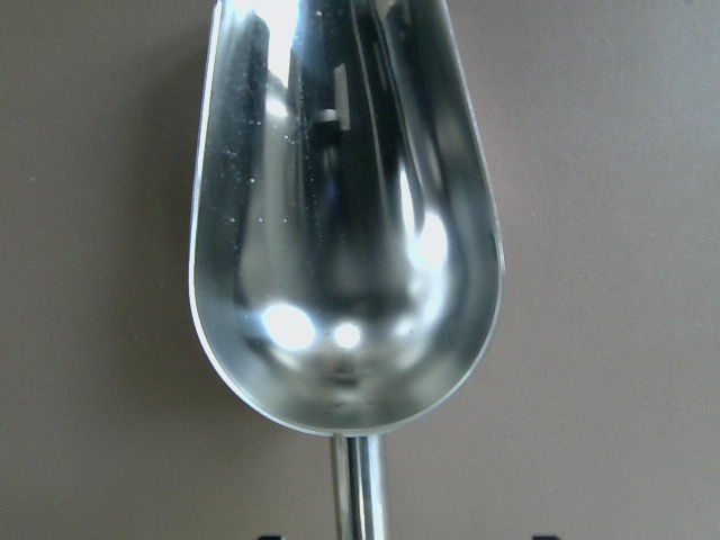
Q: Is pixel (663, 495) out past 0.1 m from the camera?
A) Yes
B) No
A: A)
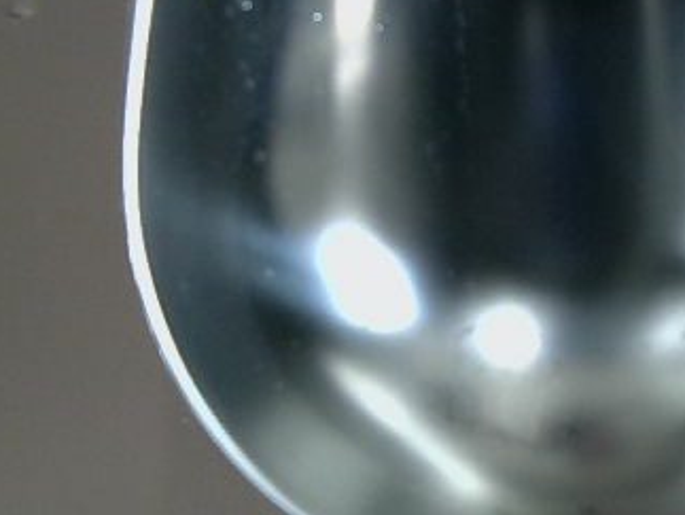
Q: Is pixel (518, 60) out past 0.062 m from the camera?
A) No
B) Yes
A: B)
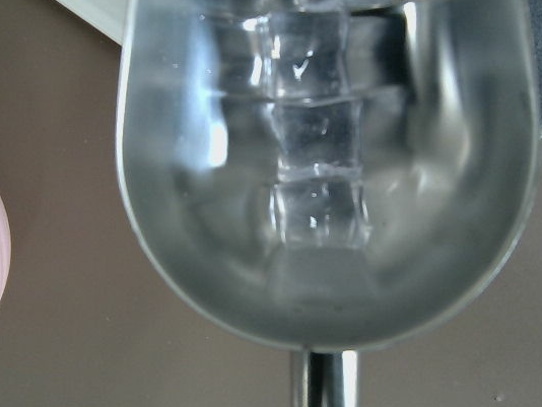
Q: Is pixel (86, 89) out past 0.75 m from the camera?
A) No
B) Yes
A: A)
